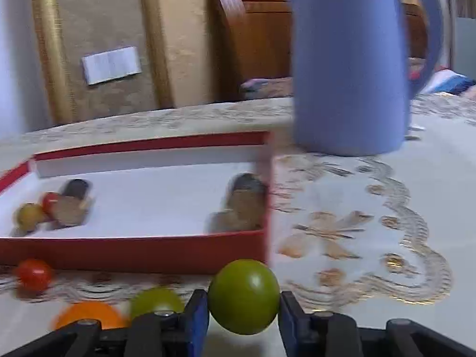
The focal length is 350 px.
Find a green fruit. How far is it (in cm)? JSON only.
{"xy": [243, 293], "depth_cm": 13.2}
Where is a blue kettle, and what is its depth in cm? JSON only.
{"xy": [354, 90], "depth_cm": 36.5}
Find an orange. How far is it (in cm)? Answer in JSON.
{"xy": [96, 310], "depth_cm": 17.0}
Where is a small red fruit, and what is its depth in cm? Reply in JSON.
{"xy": [35, 274], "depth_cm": 22.1}
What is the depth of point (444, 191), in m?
0.30
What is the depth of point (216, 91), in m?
1.31
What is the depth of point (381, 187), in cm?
31.7
